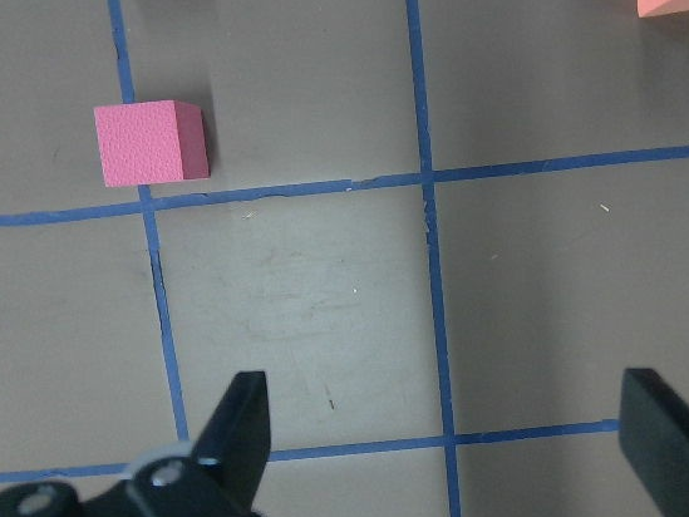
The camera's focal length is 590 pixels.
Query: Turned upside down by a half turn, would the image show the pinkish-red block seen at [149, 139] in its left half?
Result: No
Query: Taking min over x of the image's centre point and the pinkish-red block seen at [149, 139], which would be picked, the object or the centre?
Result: The object
